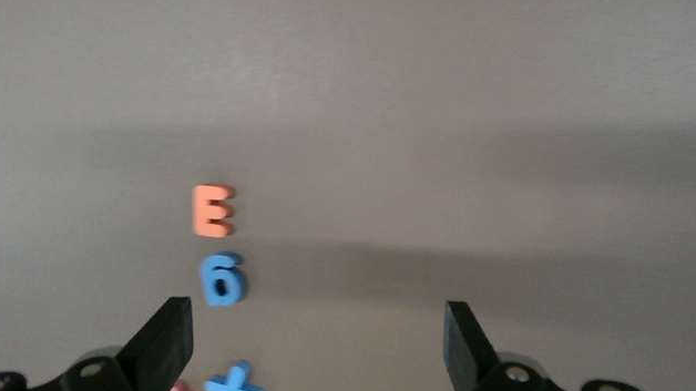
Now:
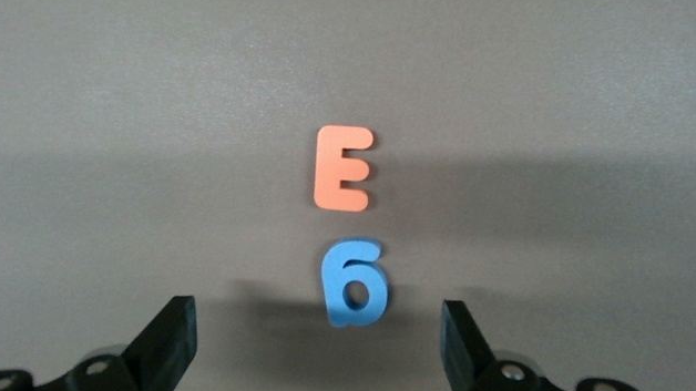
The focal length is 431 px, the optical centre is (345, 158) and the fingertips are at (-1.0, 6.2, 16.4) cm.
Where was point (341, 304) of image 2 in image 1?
[213, 292]
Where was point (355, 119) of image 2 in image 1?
[218, 179]
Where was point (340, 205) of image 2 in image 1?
[209, 233]
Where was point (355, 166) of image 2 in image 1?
[218, 210]
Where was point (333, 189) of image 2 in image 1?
[203, 224]
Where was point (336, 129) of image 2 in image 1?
[204, 187]
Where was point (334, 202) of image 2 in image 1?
[204, 231]
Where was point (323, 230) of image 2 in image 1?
[198, 248]
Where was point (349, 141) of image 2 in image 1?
[213, 195]
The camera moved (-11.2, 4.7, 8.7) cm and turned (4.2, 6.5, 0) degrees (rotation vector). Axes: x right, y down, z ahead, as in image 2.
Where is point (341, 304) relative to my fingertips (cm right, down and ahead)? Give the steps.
In image 1: (213, 292)
Lens distortion: small
Corrected for the turn = (213, 292) rotated by (-4.2, -6.5, 0) degrees = (153, 334)
Disparity in x = 153 - 341 = -188 px
Pixels from centre = 153 - 345 = -192 px
Depth = (focal length * move right - pixels from centre * move ahead) / disparity = (431 * (-11.2) - (-192) * 8.7) / (-188) = (-4827.2 - (-1670.4)) / (-188) = -3156.8 / (-188) = 16.8 cm
Right of the camera = (x - centre x) * depth / focal length = (341 - 345) * 16.8 / 431 = -0.2 cm
Down from the camera = (y - centre y) * depth / focal length = (304 - 158) * 16.8 / 431 = 5.7 cm
From the fingertips = (right, down, depth) - fingertips = (-0.2, 5.7, 16.8) - (-1.0, 6.2, 16.4) = (0.8, -0.5, 0.4) cm
Is that point where the fingertips would close? yes
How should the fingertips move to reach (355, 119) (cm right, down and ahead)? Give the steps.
In image 1: (218, 179)
Lens distortion: small
Corrected for the turn = (218, 179) rotated by (-4.2, -6.5, 0) degrees = (162, 212)
Disparity in x = 162 - 355 = -193 px
Pixels from centre = 162 - 345 = -183 px
Depth = (focal length * move right - pixels from centre * move ahead) / disparity = (431 * (-11.2) - (-183) * 8.7) / (-193) = (-4827.2 - (-1592.1)) / (-193) = -3235.1 / (-193) = 16.8 cm
Right of the camera = (x - centre x) * depth / focal length = (355 - 345) * 16.8 / 431 = 0.4 cm
Down from the camera = (y - centre y) * depth / focal length = (119 - 158) * 16.8 / 431 = -1.5 cm
From the fingertips = (right, down, depth) - fingertips = (0.4, -1.5, 16.8) - (-1.0, 6.2, 16.4) = (1.4, -7.7, 0.4) cm
Is that point where the fingertips would close? no
